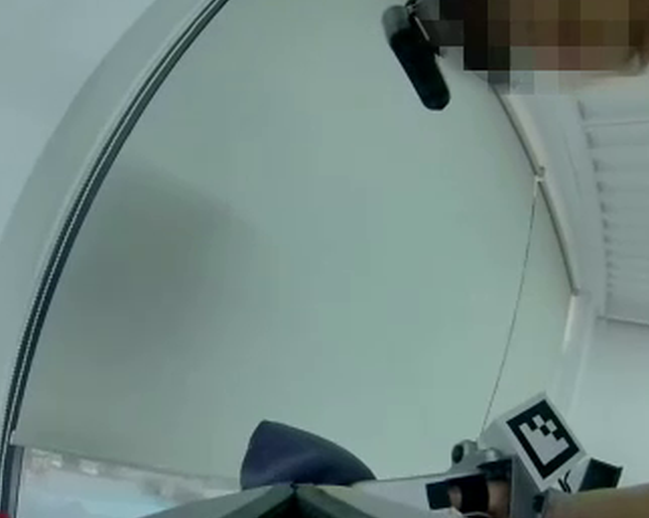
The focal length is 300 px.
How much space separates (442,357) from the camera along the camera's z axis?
3.303 ft

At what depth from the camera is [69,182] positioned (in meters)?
0.37

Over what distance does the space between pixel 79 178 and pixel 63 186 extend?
3.7cm

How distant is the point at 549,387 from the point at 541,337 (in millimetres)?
790

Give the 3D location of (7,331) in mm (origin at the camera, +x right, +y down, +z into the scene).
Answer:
(-445, 73, 288)

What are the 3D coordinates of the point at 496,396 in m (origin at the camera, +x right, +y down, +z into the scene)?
(0.913, 0.658, 1.369)

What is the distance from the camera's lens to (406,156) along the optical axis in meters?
0.93

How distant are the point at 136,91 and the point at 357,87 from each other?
0.57 metres

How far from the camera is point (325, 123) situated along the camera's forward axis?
2.424 feet

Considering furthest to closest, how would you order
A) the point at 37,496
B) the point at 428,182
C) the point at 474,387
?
the point at 474,387, the point at 428,182, the point at 37,496

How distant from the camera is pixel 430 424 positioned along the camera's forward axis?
37.71 inches

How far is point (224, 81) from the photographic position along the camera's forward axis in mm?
583

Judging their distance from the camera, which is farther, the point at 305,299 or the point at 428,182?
the point at 428,182

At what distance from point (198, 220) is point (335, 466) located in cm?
46.7

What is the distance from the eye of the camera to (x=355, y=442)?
2.365 ft

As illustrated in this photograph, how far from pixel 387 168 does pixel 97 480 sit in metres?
1.20

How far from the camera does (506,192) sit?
1.48 meters

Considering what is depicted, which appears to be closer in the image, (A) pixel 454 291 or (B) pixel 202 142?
(B) pixel 202 142

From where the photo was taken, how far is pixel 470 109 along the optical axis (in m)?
1.29

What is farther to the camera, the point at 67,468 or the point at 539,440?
the point at 67,468

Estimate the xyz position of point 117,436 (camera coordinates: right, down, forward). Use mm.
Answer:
(-352, 286, 382)

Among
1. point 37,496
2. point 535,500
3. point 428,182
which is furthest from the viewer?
point 428,182

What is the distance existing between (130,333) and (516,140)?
6.907 ft
